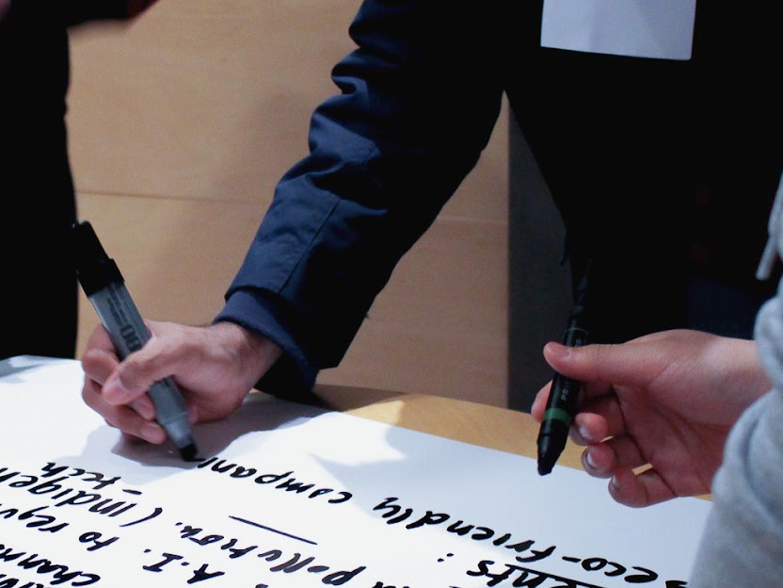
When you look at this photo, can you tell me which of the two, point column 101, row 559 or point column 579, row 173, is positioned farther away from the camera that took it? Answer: point column 579, row 173
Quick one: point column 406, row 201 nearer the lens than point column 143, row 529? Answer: no
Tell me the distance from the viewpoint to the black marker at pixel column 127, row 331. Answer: 98.5 cm
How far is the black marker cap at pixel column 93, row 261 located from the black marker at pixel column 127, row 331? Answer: 4.7 cm
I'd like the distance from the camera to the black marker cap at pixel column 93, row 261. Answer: 96.6 cm
